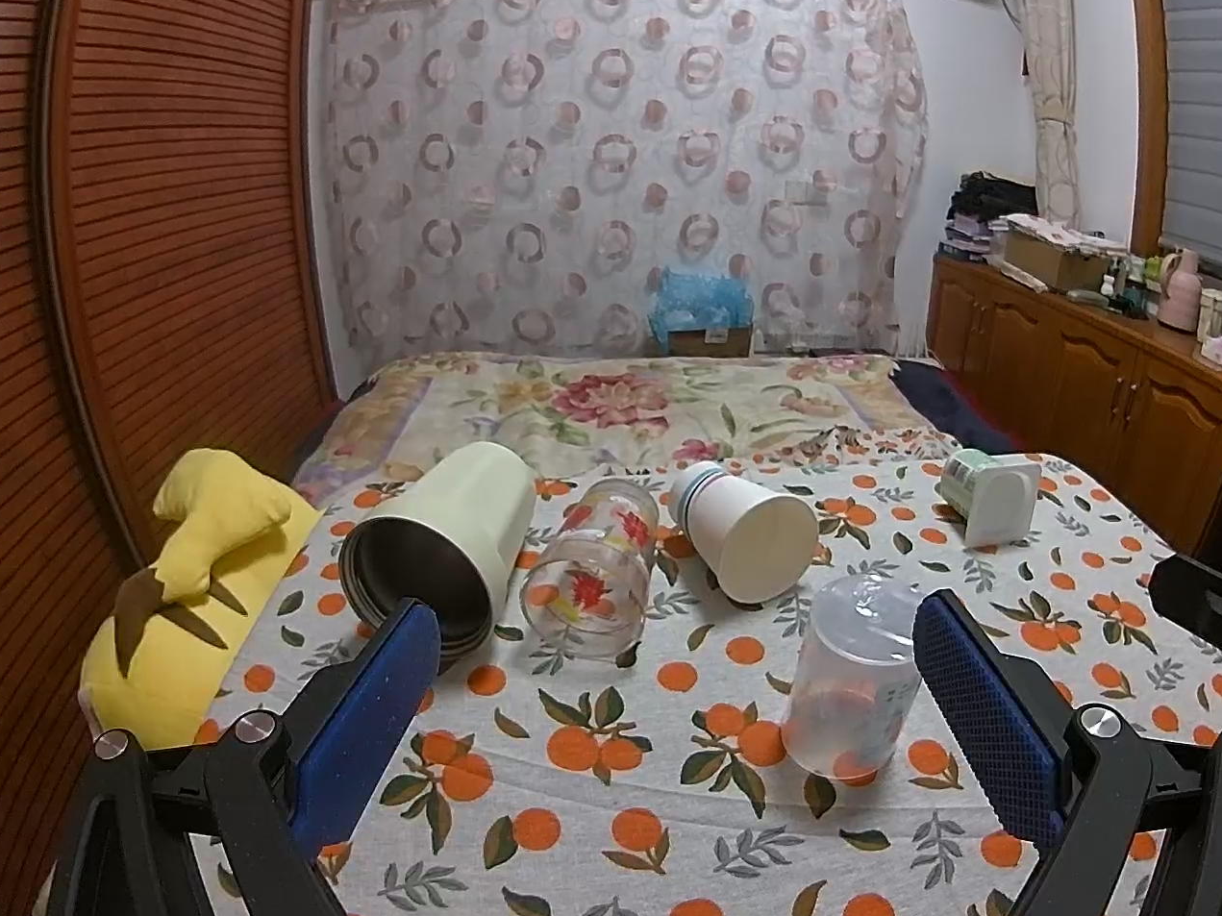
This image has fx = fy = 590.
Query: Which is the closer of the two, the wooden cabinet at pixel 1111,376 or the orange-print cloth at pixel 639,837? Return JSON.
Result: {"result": "orange-print cloth"}
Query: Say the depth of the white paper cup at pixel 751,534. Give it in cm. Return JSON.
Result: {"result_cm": 32.5}
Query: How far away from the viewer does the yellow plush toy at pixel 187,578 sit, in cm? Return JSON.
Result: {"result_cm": 39.3}
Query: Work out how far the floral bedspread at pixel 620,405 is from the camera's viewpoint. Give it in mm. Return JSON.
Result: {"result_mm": 1307}
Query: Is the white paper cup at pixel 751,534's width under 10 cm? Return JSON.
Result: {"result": true}
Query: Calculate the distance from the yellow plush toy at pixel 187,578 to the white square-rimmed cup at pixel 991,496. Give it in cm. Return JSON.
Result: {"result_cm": 68.0}
